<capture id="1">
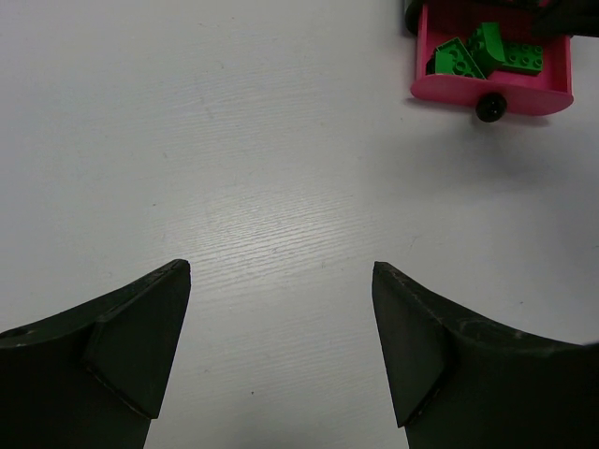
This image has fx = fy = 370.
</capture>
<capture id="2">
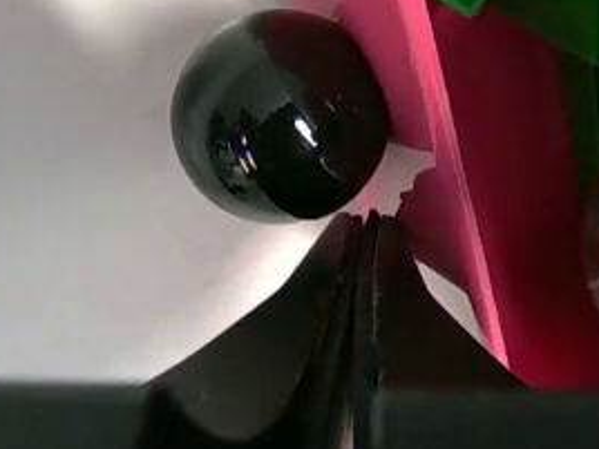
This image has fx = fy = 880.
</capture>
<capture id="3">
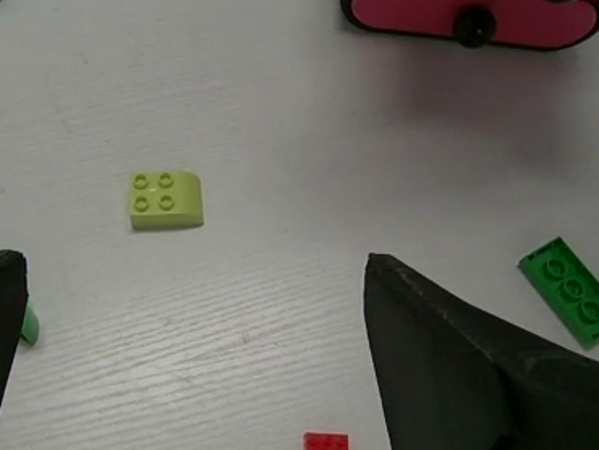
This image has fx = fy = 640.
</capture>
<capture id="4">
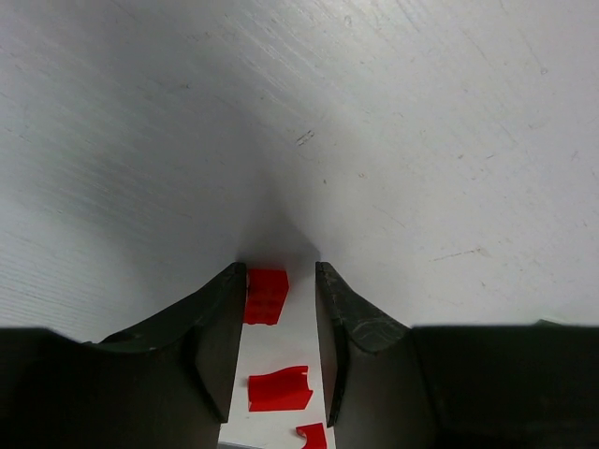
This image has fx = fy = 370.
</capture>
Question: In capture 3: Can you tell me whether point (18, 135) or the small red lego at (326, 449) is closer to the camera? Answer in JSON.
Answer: {"estimate": "small red lego at (326, 449)"}

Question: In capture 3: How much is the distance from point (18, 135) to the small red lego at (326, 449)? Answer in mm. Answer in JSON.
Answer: {"estimate_mm": 290}

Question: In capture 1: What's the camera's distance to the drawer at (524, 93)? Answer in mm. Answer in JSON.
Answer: {"estimate_mm": 388}

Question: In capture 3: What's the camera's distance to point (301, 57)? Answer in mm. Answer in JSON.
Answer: {"estimate_mm": 492}

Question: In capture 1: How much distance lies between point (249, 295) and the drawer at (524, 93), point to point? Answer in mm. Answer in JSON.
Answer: {"estimate_mm": 357}

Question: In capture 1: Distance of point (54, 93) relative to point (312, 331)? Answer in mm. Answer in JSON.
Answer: {"estimate_mm": 351}

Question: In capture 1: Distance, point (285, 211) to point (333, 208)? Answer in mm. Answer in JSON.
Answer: {"estimate_mm": 49}

